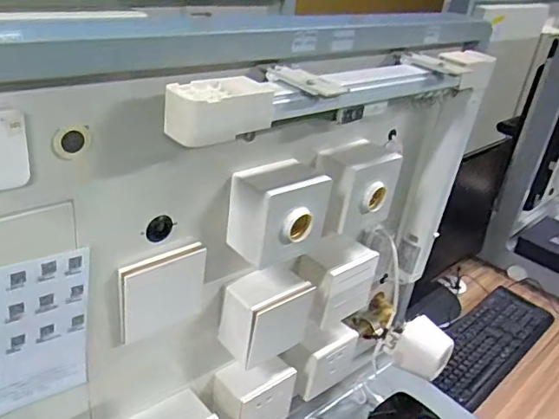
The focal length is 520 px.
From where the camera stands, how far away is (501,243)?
1.410m

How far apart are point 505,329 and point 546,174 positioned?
0.454 m

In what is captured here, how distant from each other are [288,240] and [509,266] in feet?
3.564

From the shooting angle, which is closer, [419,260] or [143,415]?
[143,415]

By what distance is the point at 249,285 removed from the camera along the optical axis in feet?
1.893

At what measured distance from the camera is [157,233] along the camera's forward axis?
0.479m

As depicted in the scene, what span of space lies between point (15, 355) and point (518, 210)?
1.290 meters

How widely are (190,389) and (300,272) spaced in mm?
191

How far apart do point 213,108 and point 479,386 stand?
89.3 centimetres

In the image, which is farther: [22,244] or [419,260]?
[419,260]

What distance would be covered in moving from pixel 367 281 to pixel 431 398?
0.321m

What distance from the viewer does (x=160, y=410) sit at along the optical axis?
586 mm

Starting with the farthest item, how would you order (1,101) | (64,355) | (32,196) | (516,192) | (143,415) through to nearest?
1. (516,192)
2. (143,415)
3. (64,355)
4. (32,196)
5. (1,101)

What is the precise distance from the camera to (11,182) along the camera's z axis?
356 millimetres

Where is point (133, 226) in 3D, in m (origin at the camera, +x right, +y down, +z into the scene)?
(-0.129, 0.015, 0.460)

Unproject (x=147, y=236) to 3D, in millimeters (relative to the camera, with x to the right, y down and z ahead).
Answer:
(-120, 25, 474)

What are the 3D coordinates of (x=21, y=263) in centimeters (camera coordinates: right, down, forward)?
(-19.9, 4.2, 40.2)

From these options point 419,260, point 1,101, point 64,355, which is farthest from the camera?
point 419,260

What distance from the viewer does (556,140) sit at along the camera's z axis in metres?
1.324

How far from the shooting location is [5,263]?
39.3 centimetres

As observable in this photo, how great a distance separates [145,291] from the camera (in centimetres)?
48.3

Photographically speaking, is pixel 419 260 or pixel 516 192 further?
pixel 516 192

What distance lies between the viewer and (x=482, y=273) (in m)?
1.462
